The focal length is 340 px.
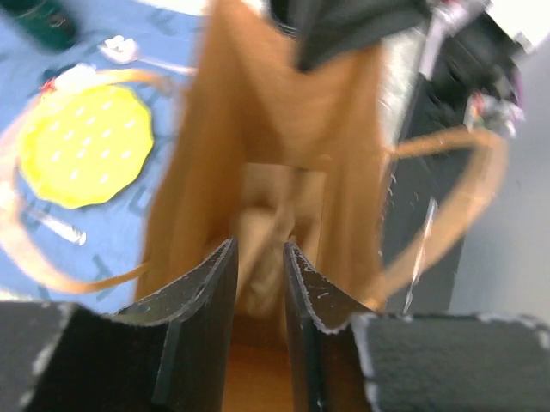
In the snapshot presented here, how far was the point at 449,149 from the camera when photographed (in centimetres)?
48.9

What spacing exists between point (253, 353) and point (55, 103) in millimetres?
481

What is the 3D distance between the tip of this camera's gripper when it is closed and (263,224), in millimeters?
322

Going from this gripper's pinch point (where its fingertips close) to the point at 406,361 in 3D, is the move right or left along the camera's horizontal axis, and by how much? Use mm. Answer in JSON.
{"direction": "right", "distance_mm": 18}

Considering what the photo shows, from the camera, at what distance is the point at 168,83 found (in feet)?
1.73

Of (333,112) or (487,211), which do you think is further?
(487,211)

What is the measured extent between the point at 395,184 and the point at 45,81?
1.872ft

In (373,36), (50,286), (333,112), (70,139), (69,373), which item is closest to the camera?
(69,373)

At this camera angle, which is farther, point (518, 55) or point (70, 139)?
point (70, 139)

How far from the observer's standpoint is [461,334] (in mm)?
32

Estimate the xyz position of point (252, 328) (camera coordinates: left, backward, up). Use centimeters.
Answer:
(2.9, -44.9, -16.1)

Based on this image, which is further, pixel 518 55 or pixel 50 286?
pixel 50 286

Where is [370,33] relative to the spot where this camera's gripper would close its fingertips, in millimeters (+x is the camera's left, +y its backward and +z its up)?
(-59, -33, 113)

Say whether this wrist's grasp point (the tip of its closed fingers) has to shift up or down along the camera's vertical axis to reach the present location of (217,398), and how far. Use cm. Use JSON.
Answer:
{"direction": "down", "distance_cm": 3.9}

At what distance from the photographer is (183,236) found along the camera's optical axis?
0.790 ft

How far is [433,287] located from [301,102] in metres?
0.32

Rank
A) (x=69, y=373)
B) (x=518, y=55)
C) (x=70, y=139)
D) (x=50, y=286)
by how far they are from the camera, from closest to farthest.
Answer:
(x=69, y=373) < (x=518, y=55) < (x=50, y=286) < (x=70, y=139)

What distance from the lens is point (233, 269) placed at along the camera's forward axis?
0.13 metres

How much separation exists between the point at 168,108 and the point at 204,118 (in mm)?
332

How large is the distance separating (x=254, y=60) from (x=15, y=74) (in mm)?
522

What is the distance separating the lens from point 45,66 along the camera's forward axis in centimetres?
54.3

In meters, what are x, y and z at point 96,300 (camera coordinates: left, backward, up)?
(0.244, -0.459, -0.128)

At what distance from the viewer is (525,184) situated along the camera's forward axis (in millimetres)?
476

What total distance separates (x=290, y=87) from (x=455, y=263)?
1.149ft

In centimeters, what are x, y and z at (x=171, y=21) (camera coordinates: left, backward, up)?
(17.0, -55.4, 31.0)

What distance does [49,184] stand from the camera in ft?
1.61

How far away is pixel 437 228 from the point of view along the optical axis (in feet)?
1.53
